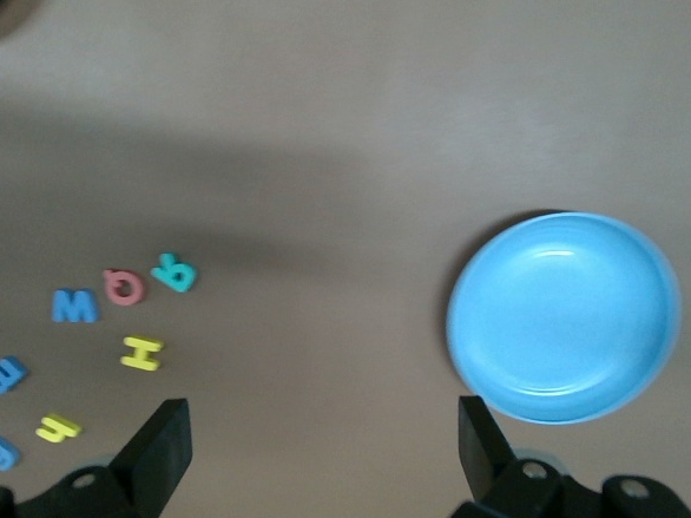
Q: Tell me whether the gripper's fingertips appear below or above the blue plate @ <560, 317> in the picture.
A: In the picture, the gripper's fingertips are below the blue plate @ <560, 317>.
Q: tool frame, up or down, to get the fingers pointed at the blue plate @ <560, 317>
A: You'd move down.
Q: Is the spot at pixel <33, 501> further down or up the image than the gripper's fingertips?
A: In the image, the spot at pixel <33, 501> appears further down.
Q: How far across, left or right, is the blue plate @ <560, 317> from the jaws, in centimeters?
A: Around 20.2cm to the right.
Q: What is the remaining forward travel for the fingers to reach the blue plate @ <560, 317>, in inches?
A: Around 9.8in to go.
